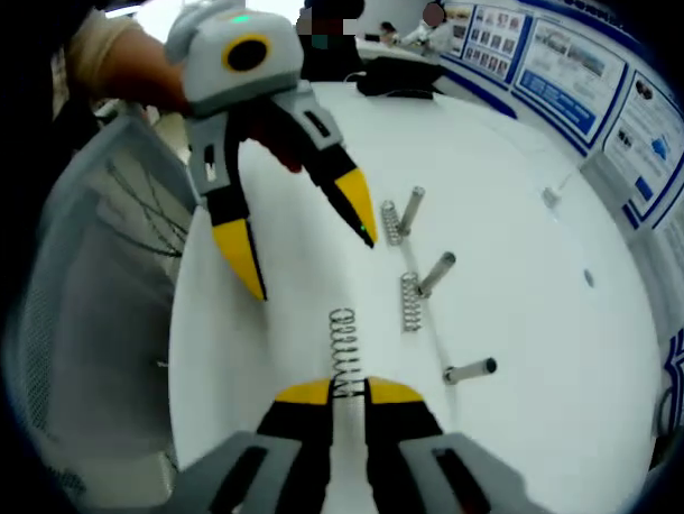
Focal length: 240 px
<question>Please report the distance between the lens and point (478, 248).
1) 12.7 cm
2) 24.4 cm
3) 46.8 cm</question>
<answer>2)</answer>
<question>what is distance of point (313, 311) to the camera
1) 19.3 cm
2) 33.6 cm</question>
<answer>1)</answer>
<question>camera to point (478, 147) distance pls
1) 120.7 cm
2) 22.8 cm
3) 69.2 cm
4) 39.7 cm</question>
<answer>4)</answer>
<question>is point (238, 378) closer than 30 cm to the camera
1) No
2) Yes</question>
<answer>2)</answer>
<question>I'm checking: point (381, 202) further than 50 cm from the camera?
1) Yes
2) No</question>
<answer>2)</answer>
